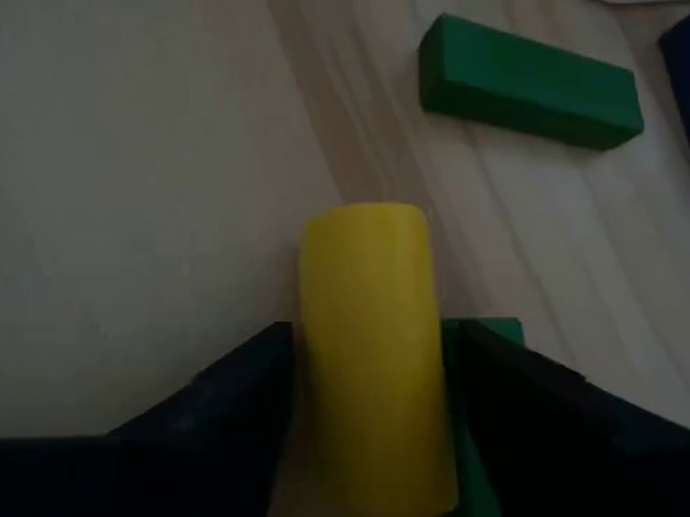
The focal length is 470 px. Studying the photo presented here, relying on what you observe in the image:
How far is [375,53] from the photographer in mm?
136

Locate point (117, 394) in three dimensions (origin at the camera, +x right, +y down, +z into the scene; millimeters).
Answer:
(-46, 27, 93)

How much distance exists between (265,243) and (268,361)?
0.119 feet

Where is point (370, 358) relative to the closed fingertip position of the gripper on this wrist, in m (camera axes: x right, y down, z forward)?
(-0.003, -0.001, -0.025)

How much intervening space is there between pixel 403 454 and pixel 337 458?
0.01 metres

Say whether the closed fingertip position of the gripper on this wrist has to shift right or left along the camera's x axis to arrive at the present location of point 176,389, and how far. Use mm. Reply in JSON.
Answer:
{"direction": "left", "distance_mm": 43}

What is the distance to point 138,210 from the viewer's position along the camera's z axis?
10.3 cm

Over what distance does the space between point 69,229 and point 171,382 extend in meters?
0.04

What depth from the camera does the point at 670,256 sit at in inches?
6.07

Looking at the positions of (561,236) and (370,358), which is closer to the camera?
(370,358)

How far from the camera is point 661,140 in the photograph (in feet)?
0.55

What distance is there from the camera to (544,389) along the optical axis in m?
0.07

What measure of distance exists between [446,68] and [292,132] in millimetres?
46

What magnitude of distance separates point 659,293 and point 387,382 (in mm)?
112

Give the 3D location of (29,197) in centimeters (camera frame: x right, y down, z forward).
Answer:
(-6.7, -1.3, 9.6)

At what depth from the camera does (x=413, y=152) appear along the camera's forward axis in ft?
0.43

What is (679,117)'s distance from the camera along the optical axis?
0.574 ft

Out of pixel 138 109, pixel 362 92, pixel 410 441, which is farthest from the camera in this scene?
pixel 362 92

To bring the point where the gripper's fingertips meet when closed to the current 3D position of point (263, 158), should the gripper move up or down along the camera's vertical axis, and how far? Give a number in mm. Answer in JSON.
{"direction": "up", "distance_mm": 44}

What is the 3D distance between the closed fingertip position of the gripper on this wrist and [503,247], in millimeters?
49

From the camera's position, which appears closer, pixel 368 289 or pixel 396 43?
pixel 368 289

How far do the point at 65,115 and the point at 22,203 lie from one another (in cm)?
2.2

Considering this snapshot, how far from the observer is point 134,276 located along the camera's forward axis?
9.9 cm

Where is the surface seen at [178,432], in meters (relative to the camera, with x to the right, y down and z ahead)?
(-0.021, 0.022, 0.058)

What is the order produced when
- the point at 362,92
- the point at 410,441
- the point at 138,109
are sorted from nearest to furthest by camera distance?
1. the point at 410,441
2. the point at 138,109
3. the point at 362,92

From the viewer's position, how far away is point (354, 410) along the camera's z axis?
8.5cm
